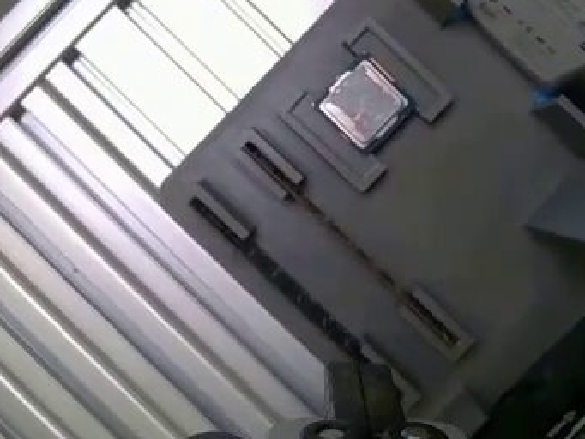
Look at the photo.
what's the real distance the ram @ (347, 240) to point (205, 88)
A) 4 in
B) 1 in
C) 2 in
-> A
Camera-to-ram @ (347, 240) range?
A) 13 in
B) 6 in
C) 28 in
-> A
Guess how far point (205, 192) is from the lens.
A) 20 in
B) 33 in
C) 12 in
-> C
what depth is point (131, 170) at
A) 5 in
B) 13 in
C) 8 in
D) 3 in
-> B
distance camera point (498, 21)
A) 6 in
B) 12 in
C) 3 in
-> B
